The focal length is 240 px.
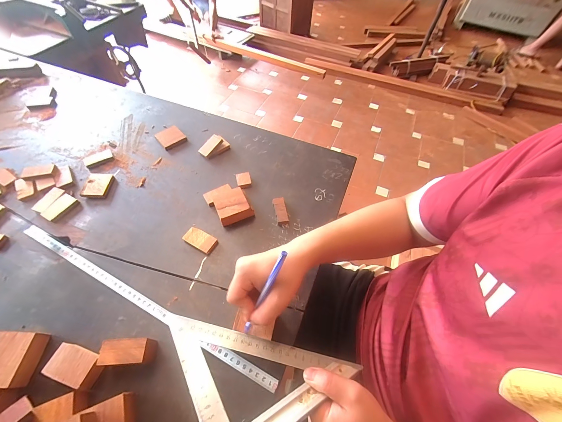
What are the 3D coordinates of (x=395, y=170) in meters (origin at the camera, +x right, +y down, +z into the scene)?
(0.804, -0.282, 1.717)

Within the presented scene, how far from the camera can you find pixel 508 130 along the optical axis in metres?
1.956

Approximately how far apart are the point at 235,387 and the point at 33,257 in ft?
1.302

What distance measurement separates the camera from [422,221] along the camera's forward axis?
1.191 ft

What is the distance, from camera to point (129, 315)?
365mm

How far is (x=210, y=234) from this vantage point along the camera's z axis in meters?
0.438

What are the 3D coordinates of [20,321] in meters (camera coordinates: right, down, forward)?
(-0.381, 0.161, 0.358)

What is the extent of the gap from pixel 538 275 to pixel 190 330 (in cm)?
36.9

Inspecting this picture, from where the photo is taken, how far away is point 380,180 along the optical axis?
1.672 m

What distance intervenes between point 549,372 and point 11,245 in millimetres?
710

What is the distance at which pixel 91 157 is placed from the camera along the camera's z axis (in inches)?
20.67

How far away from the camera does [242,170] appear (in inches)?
20.97

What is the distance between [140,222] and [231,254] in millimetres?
184

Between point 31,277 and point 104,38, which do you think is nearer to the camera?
point 31,277

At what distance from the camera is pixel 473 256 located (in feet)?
0.865

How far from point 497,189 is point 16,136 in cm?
90.1

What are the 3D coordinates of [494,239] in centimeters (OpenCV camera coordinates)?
(21.3, 2.8, 24.4)

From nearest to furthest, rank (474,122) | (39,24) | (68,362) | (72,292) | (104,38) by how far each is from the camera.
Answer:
(68,362), (72,292), (39,24), (104,38), (474,122)

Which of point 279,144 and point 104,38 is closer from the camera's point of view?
point 279,144

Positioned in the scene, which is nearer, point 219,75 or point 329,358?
point 329,358

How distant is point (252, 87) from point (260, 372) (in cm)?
239.7

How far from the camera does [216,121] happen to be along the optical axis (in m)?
0.612

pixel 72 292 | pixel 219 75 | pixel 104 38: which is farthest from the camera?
pixel 219 75
